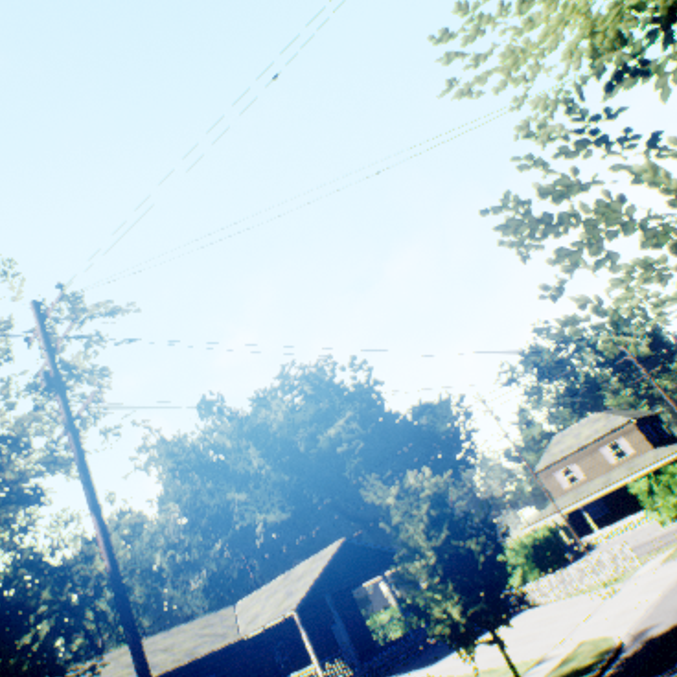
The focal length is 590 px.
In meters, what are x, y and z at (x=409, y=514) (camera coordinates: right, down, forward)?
(1.72, 4.79, 16.82)

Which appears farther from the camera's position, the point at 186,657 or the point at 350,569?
the point at 350,569

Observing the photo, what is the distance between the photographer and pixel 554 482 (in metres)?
63.4

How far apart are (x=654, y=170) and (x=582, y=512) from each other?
62817 millimetres

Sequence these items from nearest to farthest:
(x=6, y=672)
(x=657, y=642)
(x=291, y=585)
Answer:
(x=6, y=672) < (x=657, y=642) < (x=291, y=585)

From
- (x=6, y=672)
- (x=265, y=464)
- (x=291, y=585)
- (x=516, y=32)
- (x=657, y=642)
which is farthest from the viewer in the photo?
(x=265, y=464)

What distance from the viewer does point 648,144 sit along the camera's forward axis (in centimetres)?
255

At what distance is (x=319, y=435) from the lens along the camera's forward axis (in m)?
80.0

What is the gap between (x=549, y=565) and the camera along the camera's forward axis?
55018 millimetres

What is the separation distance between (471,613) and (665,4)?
51.0 ft

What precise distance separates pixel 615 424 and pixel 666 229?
63.4 m

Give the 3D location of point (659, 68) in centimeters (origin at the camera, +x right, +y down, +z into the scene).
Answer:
(152, -133, 316)

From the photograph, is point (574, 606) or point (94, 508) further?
point (574, 606)

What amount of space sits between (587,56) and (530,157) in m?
0.41

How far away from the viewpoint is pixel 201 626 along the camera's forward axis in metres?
33.4

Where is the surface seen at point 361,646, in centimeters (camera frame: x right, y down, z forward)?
(93, 1857, 3685)

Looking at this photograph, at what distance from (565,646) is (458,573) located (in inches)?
334

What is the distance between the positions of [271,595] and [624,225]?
3462 cm

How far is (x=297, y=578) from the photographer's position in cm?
3242

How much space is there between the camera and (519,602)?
39.3 m

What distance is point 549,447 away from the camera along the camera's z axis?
6532cm

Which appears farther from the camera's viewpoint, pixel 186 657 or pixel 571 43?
pixel 186 657

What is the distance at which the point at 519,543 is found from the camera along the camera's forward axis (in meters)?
53.4
